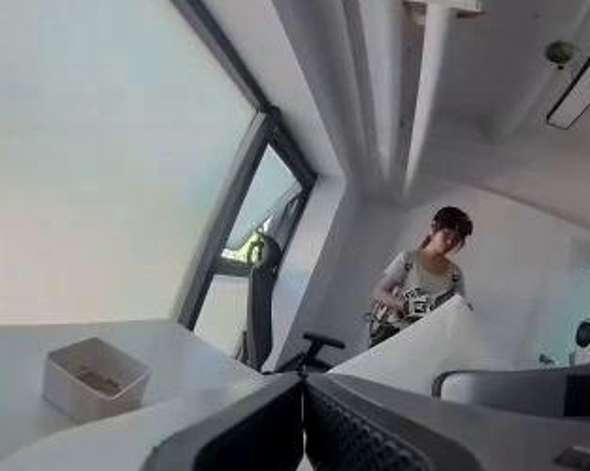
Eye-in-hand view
Operator: What depth would a depth sensor at the camera report for point (225, 262)?
Robot: approximately 1.49 m
Operator: What depth would a depth sensor at the camera report for point (568, 225)?
Robot: approximately 2.33 m
Operator: What depth would a depth sensor at the camera report for point (504, 136)?
Robot: approximately 2.61 m
Operator: What depth would a depth sensor at the camera report for point (255, 210)?
Robot: approximately 1.98 m
